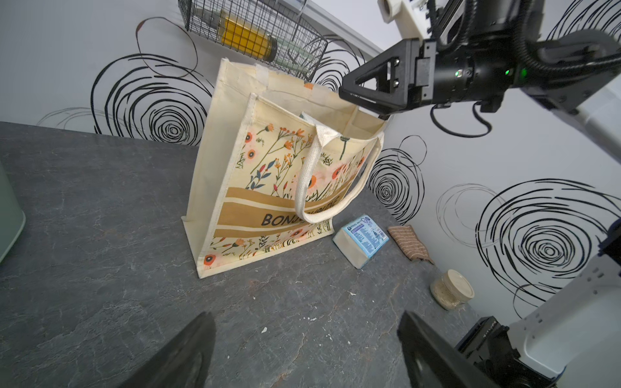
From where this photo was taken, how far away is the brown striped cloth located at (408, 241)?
Approximately 73.9 centimeters
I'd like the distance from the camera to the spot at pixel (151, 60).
Approximately 51.0 centimeters
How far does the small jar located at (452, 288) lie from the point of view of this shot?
Approximately 57.2 centimeters
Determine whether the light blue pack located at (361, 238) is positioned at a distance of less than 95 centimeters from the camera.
Yes
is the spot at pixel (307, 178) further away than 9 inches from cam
Yes
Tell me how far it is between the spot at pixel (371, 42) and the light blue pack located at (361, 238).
Approximately 57.0 centimeters
